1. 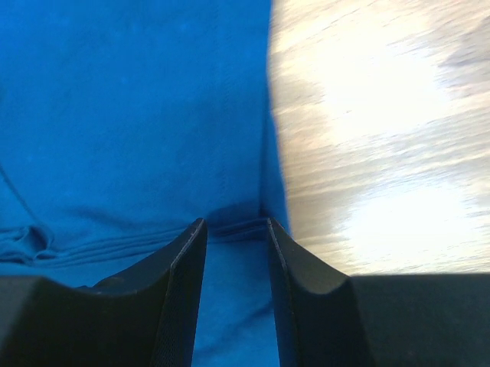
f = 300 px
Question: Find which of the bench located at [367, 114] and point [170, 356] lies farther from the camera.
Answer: the bench located at [367, 114]

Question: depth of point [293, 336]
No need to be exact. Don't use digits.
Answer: six centimetres

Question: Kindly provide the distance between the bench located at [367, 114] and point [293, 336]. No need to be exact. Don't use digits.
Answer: twelve centimetres

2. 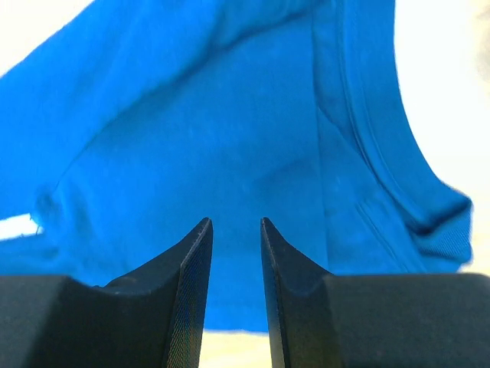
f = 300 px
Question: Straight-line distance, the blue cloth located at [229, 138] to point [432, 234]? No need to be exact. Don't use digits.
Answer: thirteen centimetres

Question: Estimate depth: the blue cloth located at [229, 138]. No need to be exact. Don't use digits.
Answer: eighteen centimetres

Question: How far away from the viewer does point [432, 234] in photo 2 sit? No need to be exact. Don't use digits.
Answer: sixteen centimetres

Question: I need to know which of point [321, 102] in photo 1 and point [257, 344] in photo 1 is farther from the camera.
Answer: point [257, 344] in photo 1

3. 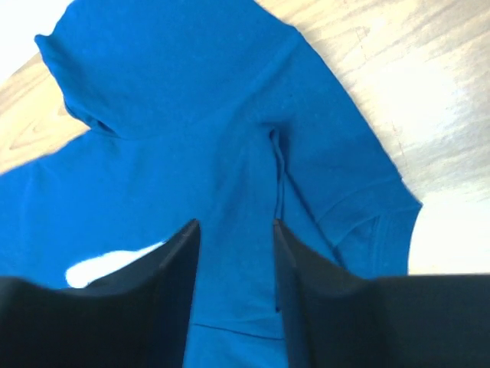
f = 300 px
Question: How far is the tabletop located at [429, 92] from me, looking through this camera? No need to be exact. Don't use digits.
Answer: nineteen centimetres

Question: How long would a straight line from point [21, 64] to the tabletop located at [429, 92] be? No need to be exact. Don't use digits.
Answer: thirty-eight centimetres

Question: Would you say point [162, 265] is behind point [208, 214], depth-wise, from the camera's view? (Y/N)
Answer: N

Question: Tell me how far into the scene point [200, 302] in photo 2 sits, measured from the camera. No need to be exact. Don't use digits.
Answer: eleven centimetres

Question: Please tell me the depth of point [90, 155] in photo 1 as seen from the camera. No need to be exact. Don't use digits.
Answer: seventeen centimetres

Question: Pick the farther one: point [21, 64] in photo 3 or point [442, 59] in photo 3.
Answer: point [21, 64] in photo 3

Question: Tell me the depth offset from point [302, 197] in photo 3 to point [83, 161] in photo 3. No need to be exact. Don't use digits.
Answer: seven centimetres

